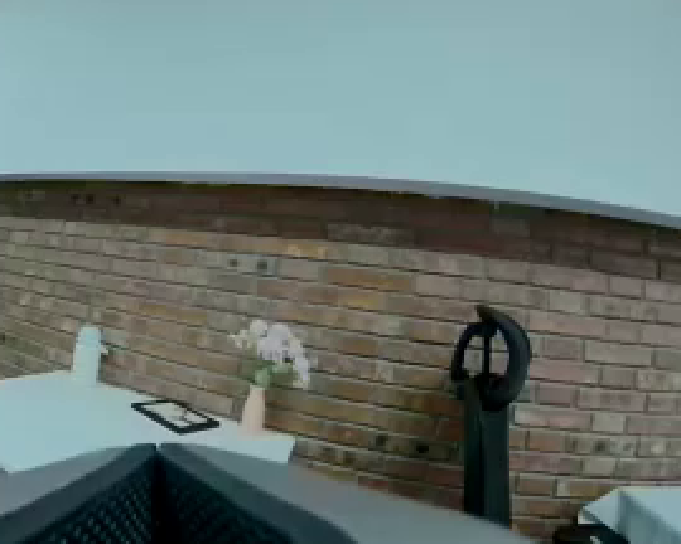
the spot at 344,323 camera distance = 1.041 m
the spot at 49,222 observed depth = 1.069 m
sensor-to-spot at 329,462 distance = 0.999 m
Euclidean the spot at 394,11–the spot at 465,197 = 0.526 m
